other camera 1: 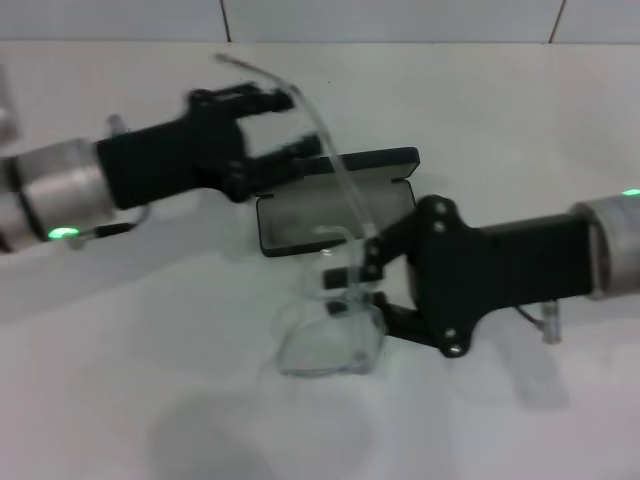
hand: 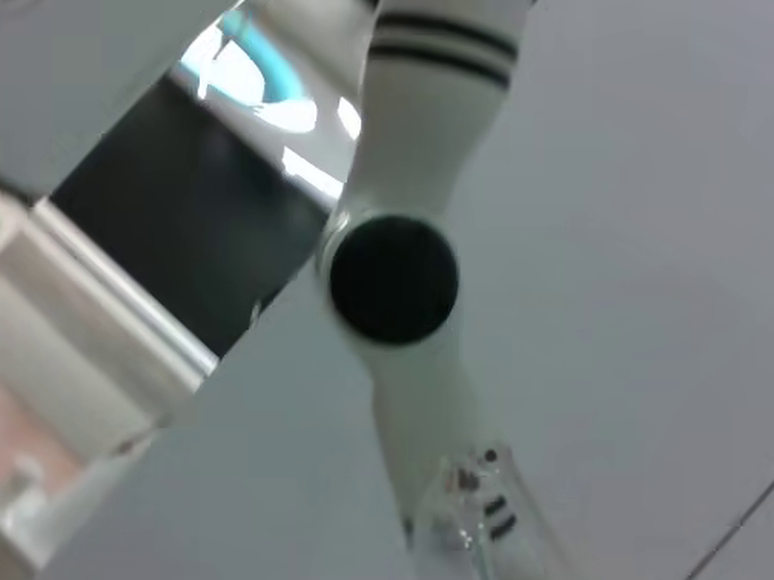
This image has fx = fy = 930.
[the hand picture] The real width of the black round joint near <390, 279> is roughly 0.052 metres.
